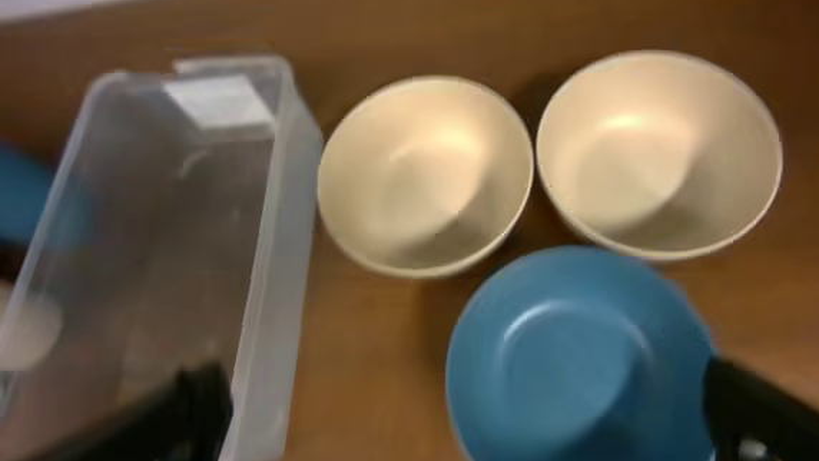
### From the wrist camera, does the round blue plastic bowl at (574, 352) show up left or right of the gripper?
Right

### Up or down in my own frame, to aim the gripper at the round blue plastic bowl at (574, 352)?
Down

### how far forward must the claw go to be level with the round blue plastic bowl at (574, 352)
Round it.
0.21 m

